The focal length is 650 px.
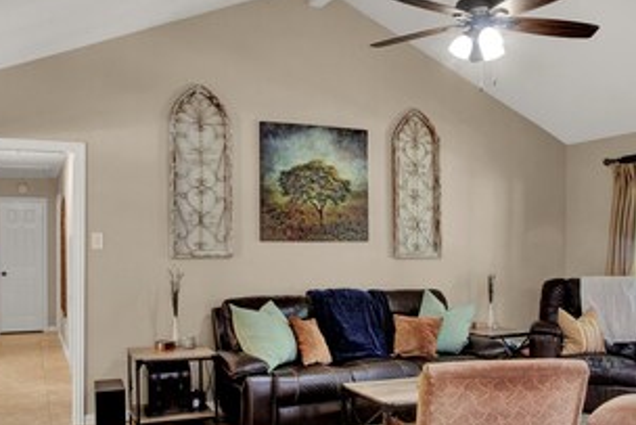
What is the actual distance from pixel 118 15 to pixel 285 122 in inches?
62.8

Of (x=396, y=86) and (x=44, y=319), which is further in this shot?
(x=44, y=319)

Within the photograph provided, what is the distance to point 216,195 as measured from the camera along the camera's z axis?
5079mm

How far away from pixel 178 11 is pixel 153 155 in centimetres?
108

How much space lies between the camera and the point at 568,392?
2.40 meters

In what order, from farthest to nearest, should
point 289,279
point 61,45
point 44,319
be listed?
point 44,319, point 289,279, point 61,45

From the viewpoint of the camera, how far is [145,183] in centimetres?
489

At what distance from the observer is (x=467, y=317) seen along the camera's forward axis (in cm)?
514

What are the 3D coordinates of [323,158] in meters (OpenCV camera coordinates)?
(0.05, -0.46, 5.49)

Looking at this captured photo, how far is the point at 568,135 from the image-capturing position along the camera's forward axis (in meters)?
6.45

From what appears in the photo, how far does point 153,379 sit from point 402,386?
1738 mm

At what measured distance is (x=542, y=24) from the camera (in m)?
3.28

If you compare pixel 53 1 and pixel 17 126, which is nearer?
pixel 53 1

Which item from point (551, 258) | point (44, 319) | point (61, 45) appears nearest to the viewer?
point (61, 45)

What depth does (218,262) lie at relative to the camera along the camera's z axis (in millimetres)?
5082

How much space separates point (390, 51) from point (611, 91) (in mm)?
1937

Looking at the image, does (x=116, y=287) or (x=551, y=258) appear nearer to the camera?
(x=116, y=287)

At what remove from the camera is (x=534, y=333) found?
5146 millimetres

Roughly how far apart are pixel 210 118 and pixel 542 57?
283 centimetres

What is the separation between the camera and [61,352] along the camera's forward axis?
25.3ft

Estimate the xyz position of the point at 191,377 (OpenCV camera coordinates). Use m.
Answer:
(-0.93, 1.22, 4.79)

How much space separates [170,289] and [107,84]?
158 cm

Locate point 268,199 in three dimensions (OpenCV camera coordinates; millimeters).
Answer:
(-394, -99, 5266)
